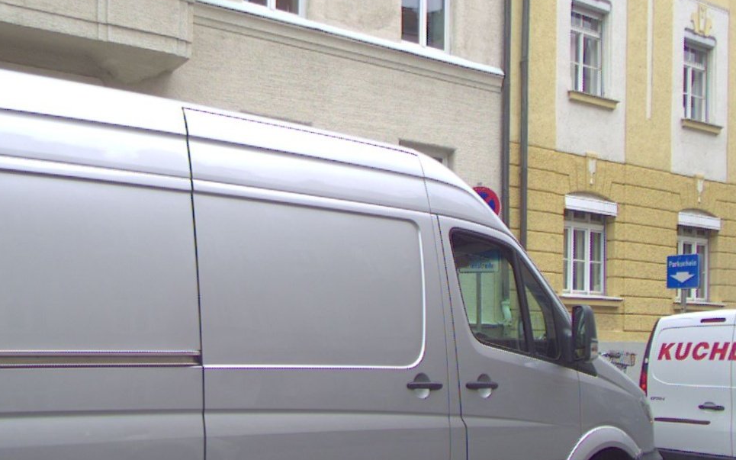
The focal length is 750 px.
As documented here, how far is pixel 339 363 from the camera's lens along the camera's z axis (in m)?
3.69

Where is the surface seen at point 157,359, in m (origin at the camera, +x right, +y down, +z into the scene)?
(-0.89, 0.52, 3.06)

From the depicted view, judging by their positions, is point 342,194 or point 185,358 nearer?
point 185,358

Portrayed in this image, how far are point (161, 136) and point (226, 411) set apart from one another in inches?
48.6

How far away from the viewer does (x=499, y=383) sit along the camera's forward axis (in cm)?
448

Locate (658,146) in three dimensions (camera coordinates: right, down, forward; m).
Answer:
(5.93, -1.59, 17.44)

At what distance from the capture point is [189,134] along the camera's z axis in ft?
11.4

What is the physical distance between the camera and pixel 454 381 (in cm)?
428

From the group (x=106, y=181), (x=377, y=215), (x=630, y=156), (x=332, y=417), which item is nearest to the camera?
(x=106, y=181)

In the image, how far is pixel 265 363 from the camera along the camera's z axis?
11.1 feet

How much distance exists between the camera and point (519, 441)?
4495 millimetres

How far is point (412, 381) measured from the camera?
3.94 m

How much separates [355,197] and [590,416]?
223 centimetres

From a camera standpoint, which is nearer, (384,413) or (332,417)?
(332,417)

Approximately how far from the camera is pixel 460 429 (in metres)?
4.15

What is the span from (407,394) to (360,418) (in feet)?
1.11

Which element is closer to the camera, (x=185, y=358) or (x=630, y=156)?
(x=185, y=358)

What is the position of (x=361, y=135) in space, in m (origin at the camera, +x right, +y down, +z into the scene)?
(-0.05, -0.49, 4.25)

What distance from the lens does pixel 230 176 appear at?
3547mm

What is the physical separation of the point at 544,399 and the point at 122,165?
2919mm

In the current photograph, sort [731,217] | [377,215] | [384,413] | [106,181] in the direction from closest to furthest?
[106,181], [384,413], [377,215], [731,217]

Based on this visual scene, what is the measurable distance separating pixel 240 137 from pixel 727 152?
1769 cm

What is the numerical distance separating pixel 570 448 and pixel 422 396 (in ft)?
4.27
